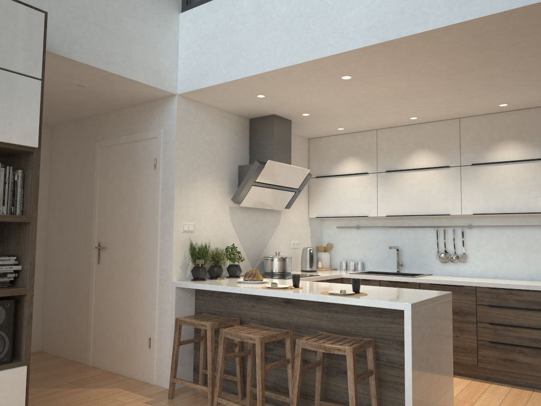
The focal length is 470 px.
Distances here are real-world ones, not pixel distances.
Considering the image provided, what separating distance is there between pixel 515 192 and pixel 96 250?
3906mm

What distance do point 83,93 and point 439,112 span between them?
3.18 m

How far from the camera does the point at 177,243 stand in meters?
3.87

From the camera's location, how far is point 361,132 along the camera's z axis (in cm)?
519

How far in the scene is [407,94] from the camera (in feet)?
12.7

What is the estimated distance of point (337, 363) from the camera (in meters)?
3.12

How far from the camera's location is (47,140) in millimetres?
5072

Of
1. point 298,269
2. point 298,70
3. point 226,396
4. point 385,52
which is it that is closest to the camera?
point 385,52

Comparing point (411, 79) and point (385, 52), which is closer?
point (385, 52)

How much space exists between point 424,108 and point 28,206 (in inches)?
130

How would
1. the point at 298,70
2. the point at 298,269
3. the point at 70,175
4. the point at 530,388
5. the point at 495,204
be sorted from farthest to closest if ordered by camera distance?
the point at 298,269 → the point at 70,175 → the point at 495,204 → the point at 530,388 → the point at 298,70

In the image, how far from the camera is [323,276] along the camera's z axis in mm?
4561

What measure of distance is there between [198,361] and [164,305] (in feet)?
1.78

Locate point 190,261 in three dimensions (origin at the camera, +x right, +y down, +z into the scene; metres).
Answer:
(-0.68, 0.50, 3.98)

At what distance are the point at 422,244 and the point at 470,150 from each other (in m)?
1.12

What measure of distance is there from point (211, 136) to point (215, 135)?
0.05m

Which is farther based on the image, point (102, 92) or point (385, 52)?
point (102, 92)

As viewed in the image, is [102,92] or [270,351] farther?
[102,92]

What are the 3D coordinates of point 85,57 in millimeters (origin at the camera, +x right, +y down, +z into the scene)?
(-1285, -1007, 3252)

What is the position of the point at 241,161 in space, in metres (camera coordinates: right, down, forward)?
(-0.29, -0.40, 4.56)

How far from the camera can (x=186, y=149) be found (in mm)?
3984

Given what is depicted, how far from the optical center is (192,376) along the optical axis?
3.89 metres

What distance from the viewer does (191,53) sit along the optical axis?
12.7 feet
